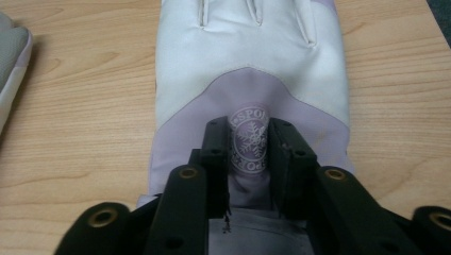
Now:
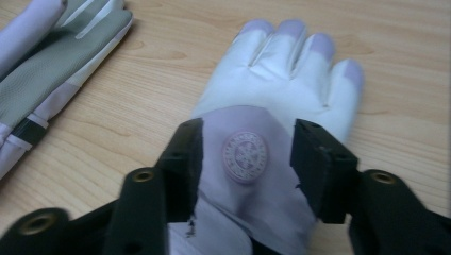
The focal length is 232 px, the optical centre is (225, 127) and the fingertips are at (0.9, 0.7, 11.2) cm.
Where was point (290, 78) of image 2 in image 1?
[258, 23]
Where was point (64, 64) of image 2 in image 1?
out of view
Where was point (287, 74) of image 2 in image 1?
[253, 20]
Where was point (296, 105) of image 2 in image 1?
[281, 51]
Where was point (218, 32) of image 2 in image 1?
[144, 13]
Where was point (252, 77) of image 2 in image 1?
[212, 37]
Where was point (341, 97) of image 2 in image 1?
[320, 25]
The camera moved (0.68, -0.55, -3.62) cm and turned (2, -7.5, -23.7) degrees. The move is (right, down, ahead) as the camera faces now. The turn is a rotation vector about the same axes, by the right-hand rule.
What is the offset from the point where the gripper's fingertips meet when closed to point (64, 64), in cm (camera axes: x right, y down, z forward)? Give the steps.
In image 1: out of view, so can't triangulate
Depth by eye ≈ 20.2 cm
Right of the camera ≈ -14.2 cm
Down from the camera ≈ -5.6 cm
From the fingertips = (right, down, depth) − fingertips = (-14.2, -5.6, 20.2) − (0.9, 0.7, 11.2) = (-15.1, -6.3, 9.0) cm
Is that point where the fingertips would close? no
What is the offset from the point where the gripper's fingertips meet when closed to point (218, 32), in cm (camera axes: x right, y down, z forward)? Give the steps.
In image 1: (144, 13)
Lens distortion: small
Without the rotation = (144, 13) rotated by (-2, 7.5, 23.7) degrees = (225, 9)
Disparity in y = 9 − 32 = -23 px
Pixels from centre = 9 − 127 = -118 px
Depth = (focal length × move down − pixels from centre × move ahead) ÷ disparity = (232 × (-0.55) − (-118) × (-3.62)) ÷ (-23) = (-127.6 − 427.16) ÷ (-23) = -554.76 ÷ (-23) = 24.1 cm
Right of the camera = (x − centre x) × depth ÷ focal length = (218 − 225) × 24.1 ÷ 232 = -0.7 cm
Down from the camera = (y − centre y) × depth ÷ focal length = (32 − 127) × 24.1 ÷ 232 = -9.9 cm
From the fingertips = (right, down, depth) − fingertips = (-0.7, -9.9, 24.1) − (0.9, 0.7, 11.2) = (-1.6, -10.6, 12.9) cm
Is that point where the fingertips would close? no
